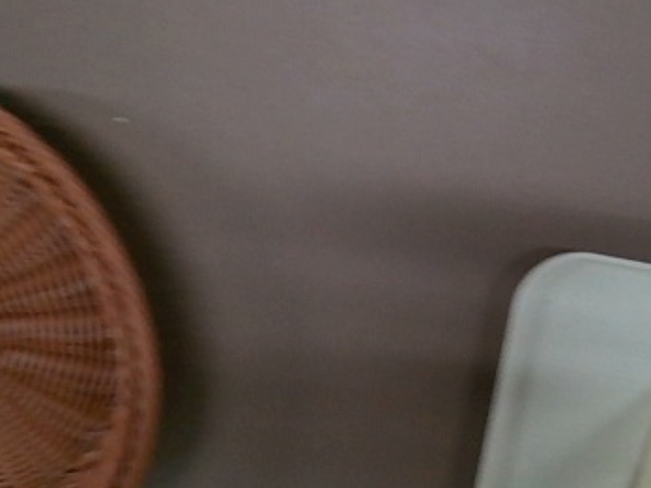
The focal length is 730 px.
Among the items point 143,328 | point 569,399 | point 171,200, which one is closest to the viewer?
point 143,328

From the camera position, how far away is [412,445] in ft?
1.321

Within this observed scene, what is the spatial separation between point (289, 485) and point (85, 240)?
0.180 metres

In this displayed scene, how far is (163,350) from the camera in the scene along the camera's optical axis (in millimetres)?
421

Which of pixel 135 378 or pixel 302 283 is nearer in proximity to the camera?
pixel 135 378

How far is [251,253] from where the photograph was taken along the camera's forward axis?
40.0cm

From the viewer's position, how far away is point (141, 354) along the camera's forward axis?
0.356 metres

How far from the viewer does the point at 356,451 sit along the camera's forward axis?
410 mm

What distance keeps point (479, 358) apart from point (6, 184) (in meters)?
0.264

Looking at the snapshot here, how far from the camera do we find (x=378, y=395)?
15.78 inches

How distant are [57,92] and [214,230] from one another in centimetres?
10.7

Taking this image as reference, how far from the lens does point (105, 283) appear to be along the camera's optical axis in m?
0.354

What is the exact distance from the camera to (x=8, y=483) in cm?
44.0

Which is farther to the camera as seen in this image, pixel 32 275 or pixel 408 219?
pixel 32 275

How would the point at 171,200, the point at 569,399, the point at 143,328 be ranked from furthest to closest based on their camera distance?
the point at 171,200 > the point at 569,399 > the point at 143,328

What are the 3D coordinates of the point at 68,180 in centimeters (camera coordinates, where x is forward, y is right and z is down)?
(34.9, -11.4, -2.8)

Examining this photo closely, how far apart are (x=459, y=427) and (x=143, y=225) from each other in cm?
20.5

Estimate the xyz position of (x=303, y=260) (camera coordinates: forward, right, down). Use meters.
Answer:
(0.395, -0.010, 0.009)

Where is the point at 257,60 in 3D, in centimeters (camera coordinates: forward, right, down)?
(38.2, -3.3, -9.2)

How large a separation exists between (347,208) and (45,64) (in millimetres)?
172

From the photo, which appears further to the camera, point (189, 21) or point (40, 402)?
point (40, 402)

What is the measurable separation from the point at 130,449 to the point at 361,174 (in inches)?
7.15

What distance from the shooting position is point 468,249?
1.236 ft
